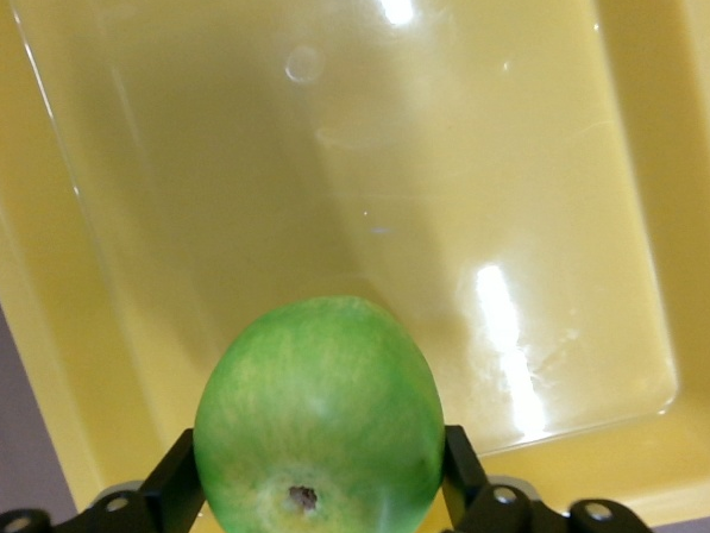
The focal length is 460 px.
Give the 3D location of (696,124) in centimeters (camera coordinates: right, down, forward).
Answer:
(11.1, -4.6, 14.8)

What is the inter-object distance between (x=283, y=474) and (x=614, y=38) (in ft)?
0.595

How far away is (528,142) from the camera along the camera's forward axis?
173mm

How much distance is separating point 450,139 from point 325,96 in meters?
0.051

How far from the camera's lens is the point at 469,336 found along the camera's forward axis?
0.595 ft

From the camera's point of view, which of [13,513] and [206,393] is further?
[206,393]

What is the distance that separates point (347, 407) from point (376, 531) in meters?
0.033

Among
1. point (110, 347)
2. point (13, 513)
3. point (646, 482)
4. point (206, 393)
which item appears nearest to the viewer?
point (13, 513)

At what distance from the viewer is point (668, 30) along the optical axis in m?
0.147

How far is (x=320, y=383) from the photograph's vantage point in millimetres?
118

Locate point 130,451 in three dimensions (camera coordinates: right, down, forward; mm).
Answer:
(-90, 74, 183)

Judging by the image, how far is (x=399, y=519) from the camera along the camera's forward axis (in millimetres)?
119

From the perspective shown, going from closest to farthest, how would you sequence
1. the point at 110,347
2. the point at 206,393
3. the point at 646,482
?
the point at 206,393, the point at 646,482, the point at 110,347

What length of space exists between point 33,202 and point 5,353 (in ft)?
0.259

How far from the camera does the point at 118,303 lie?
0.629ft

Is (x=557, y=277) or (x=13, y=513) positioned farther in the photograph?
(x=557, y=277)

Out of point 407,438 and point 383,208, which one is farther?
point 383,208

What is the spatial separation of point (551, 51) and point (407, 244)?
89mm

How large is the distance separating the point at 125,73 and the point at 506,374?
0.193m

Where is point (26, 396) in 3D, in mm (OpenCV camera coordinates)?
(-148, 59, 205)

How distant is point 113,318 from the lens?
0.625 ft

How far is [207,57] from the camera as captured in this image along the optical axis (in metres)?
0.180

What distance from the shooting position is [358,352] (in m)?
0.125
